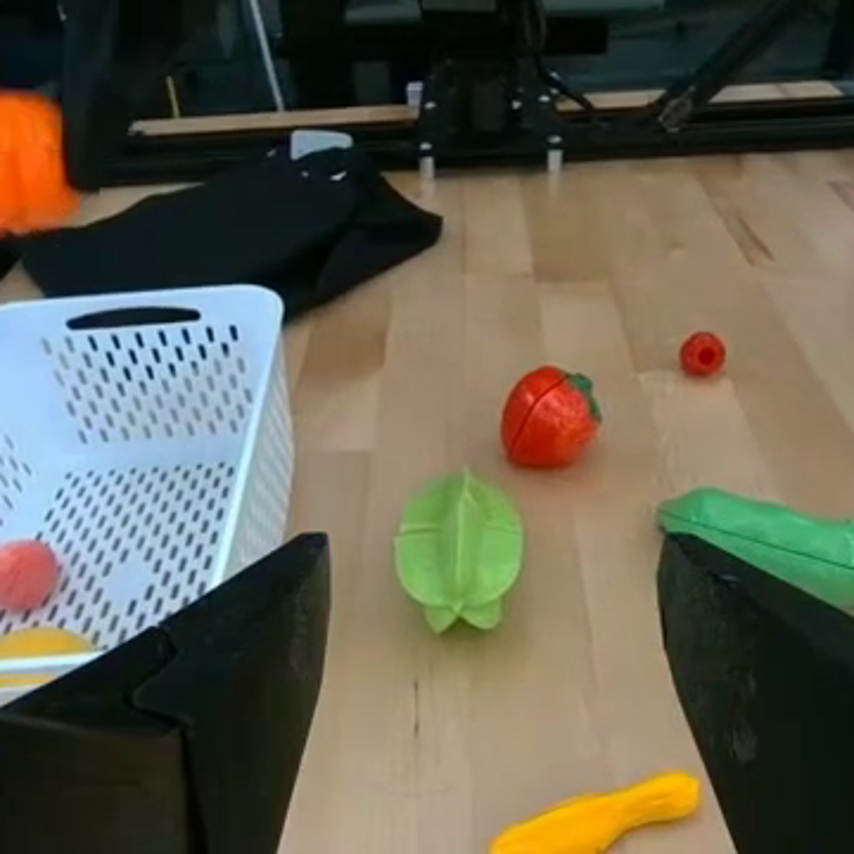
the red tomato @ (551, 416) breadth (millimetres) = 43
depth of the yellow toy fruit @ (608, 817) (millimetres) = 232
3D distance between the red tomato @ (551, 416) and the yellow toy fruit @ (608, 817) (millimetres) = 168
